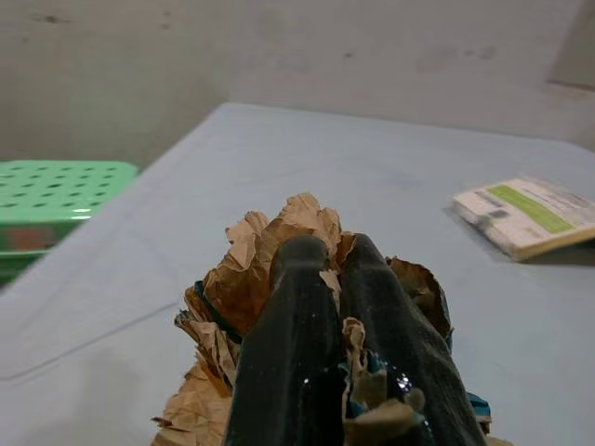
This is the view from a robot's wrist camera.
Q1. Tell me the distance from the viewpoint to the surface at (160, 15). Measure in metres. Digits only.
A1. 0.806

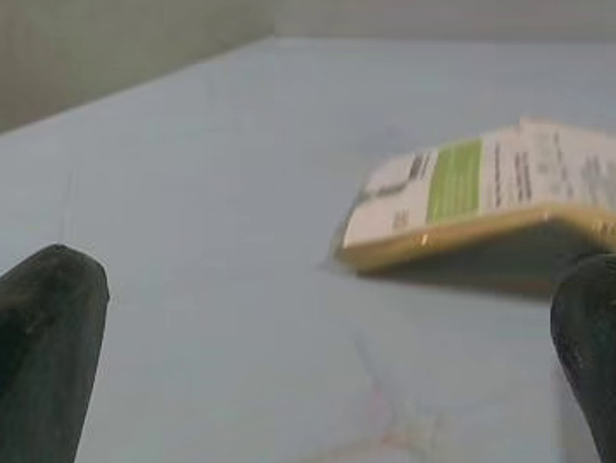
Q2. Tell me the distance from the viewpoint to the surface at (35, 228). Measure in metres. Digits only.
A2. 0.347

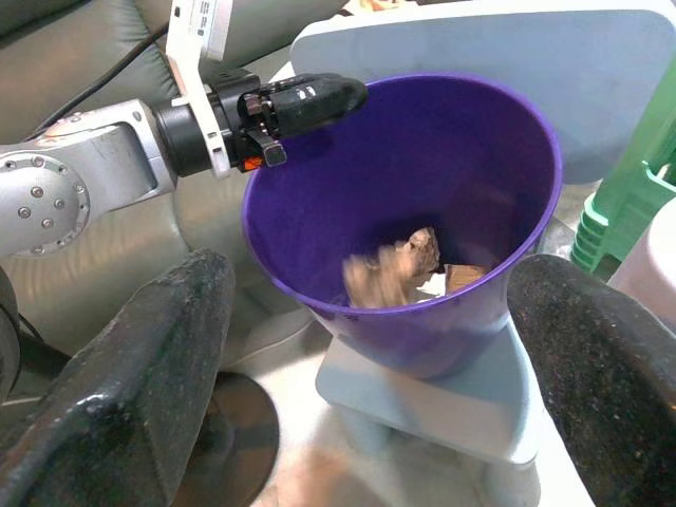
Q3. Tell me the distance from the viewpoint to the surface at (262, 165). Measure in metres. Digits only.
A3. 0.276

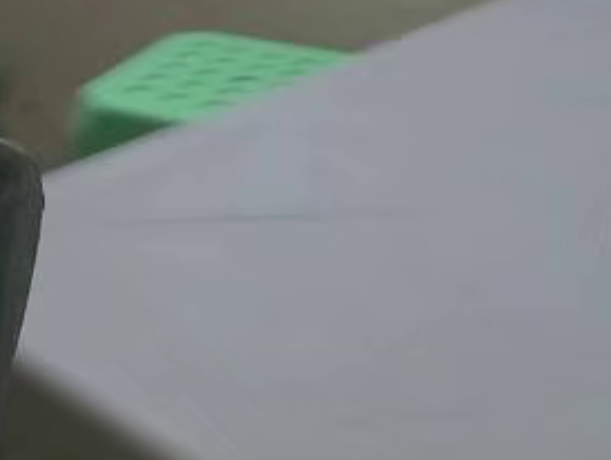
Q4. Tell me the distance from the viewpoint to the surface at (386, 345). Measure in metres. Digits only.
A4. 0.268

